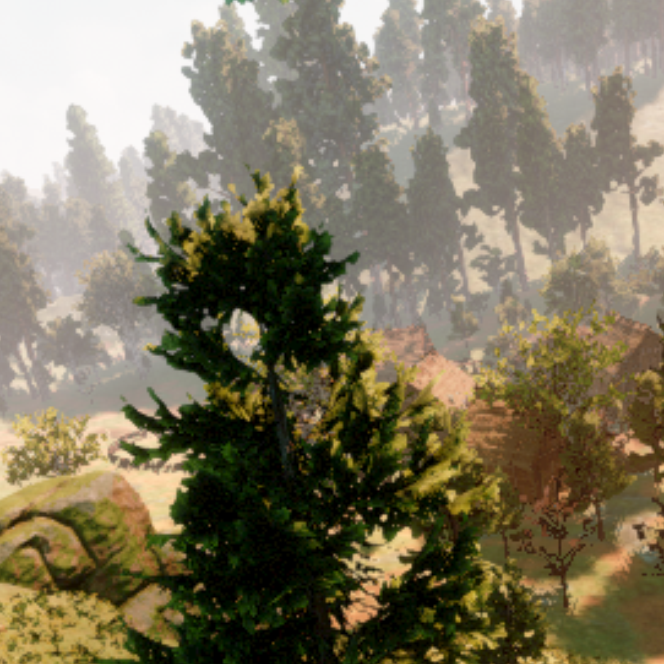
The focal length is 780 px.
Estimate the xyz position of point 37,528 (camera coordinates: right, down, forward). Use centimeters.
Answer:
(-1077, 761, 3025)

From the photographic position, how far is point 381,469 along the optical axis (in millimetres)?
14264

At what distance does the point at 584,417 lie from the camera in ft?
154

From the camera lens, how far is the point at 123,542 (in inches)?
1259

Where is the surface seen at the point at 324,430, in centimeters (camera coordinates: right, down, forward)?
(-7, 224, 1691)

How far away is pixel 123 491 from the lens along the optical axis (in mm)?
33509

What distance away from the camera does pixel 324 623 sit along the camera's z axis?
16632 mm

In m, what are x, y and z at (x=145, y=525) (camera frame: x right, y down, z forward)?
(-7.79, 8.60, 34.17)

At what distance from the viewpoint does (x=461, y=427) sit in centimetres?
1579

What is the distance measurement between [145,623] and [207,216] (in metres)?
20.7

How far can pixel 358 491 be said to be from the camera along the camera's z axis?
46.0 feet

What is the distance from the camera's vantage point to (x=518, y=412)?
54469 millimetres

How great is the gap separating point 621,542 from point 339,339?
1579 inches

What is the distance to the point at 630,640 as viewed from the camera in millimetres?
36422
